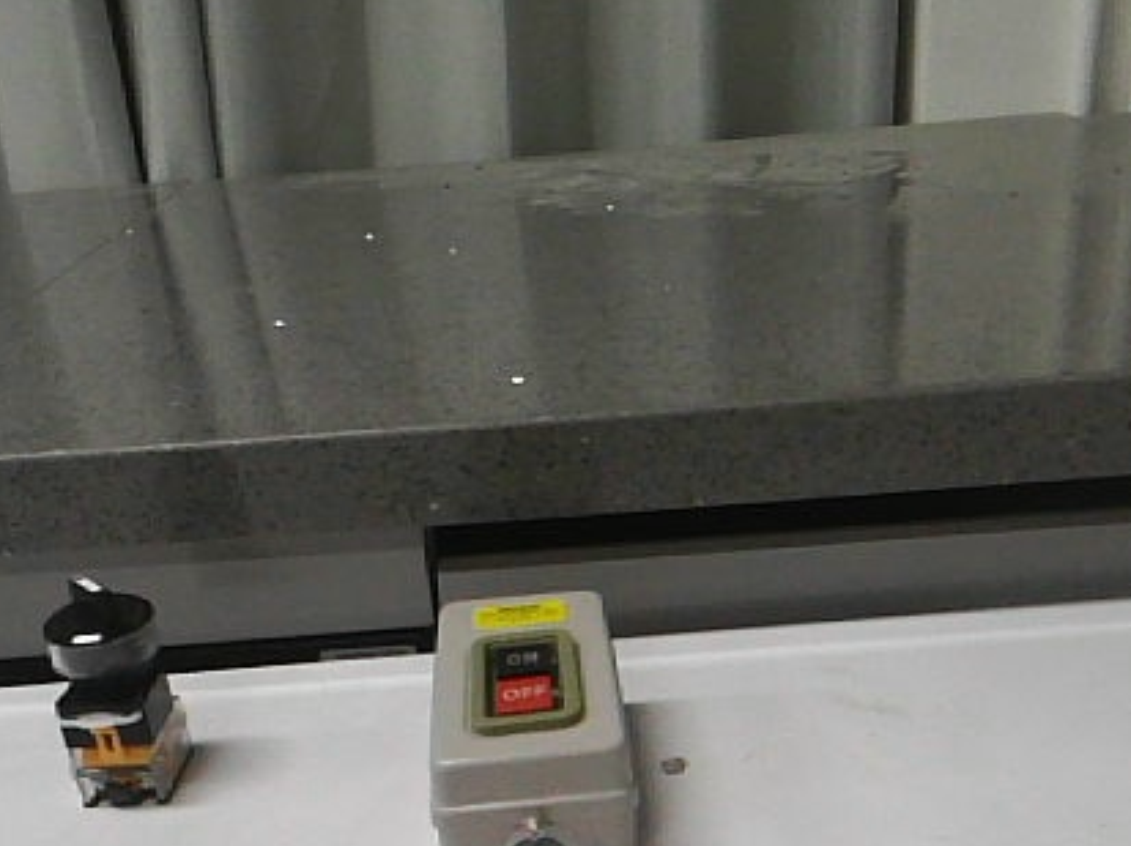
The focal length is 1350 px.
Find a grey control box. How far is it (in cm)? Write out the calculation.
Pixel: (532, 748)
Edge pixels: (430, 754), (625, 724)
Span in pixels = √((625 - 430)² + (754 - 724)²) = 197 px
Physical span ≈ 5.6 cm
Distance = focal length · physical span / span in pixels = 1350 · 5.6 / 197 = 38.4 cm
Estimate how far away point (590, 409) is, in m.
0.492
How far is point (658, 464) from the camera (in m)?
0.490
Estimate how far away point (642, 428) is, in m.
0.484
